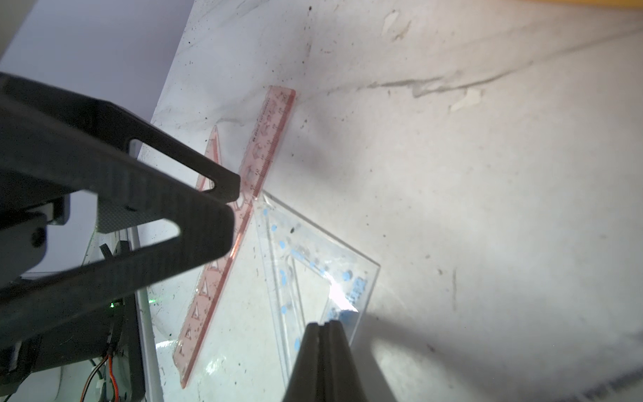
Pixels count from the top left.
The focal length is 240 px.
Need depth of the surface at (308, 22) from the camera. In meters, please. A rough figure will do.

around 0.15 m

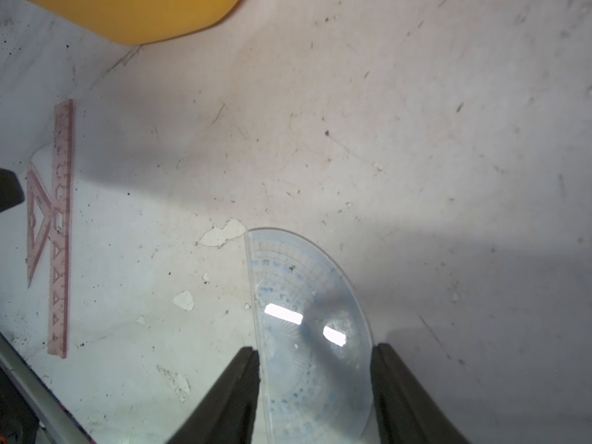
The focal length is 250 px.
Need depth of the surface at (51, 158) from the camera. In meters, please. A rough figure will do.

around 0.25 m

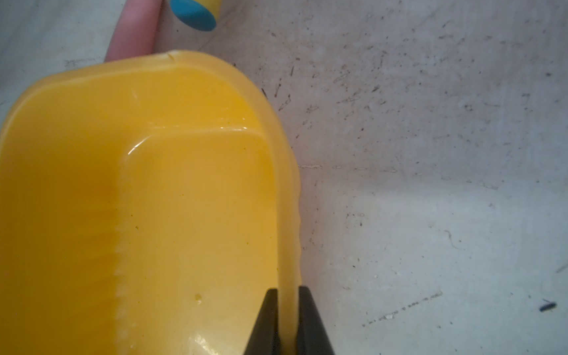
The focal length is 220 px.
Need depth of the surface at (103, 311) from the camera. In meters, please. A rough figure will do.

around 0.17 m

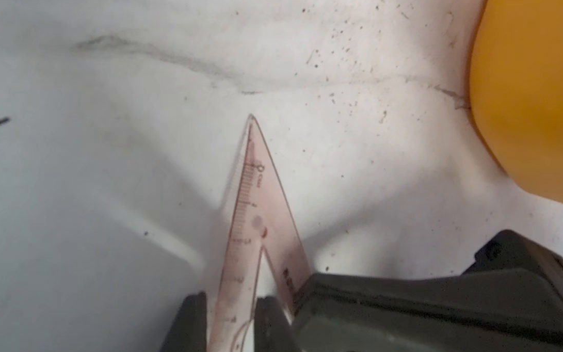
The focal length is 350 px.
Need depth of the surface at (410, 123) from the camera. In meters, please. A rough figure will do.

around 0.15 m

